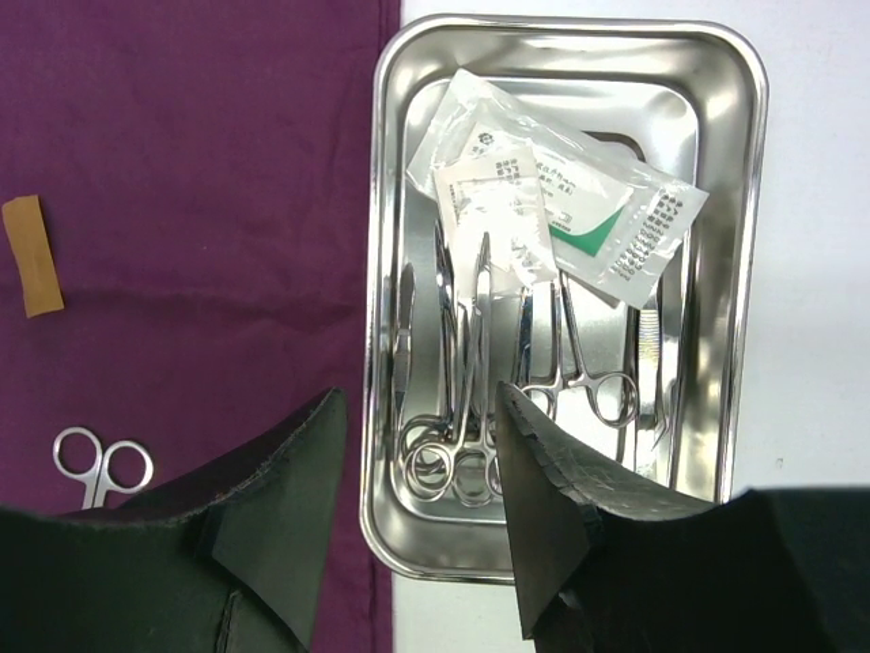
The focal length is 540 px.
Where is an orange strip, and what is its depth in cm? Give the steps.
Pixel: (22, 216)
Endpoints: (18, 197), (45, 311)
Apparent span = √((45 - 18)² + (311 - 197)²) = 117 px
Actual span ≈ 5.9 cm
Distance from the camera = focal length × actual span / apparent span = 540 × 5.9 / 117 = 27.2 cm
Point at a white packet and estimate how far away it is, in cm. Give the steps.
Pixel: (487, 193)
Endpoints: (482, 157), (509, 293)
Apparent span = √((509 - 482)² + (293 - 157)²) = 139 px
Actual span ≈ 6.6 cm
Distance from the camera = focal length × actual span / apparent span = 540 × 6.6 / 139 = 25.6 cm
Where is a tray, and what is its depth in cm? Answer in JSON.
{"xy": [669, 91], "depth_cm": 25.6}
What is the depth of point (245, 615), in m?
0.074
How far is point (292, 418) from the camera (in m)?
0.119
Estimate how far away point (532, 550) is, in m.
0.093
